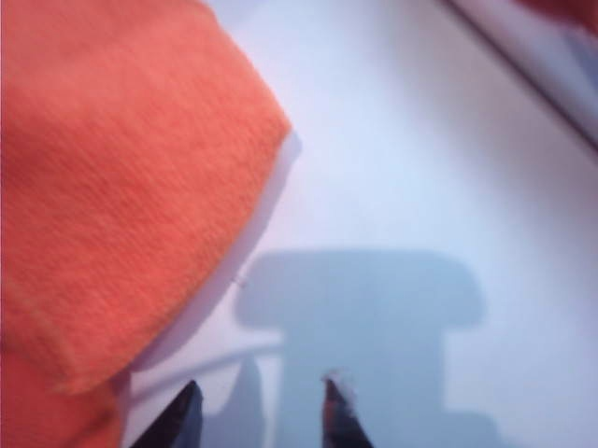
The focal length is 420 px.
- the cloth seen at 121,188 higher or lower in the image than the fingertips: higher
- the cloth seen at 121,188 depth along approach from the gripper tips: 3.7 cm
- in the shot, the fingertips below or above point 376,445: above
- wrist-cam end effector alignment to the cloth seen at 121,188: 4.0 cm left / 3.1 cm up
